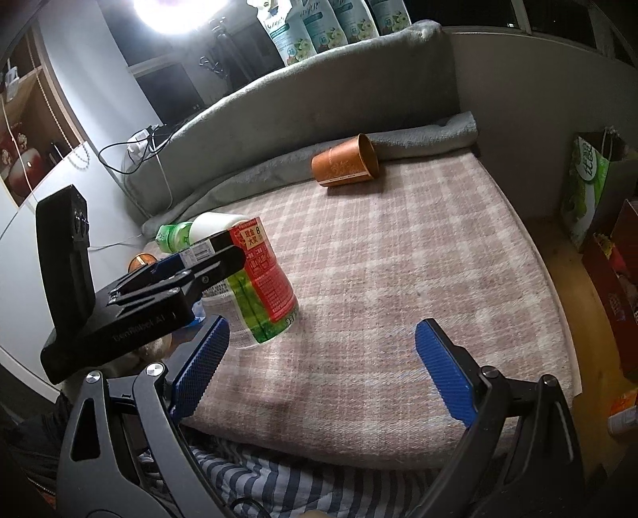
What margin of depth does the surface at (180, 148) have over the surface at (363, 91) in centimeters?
11.9
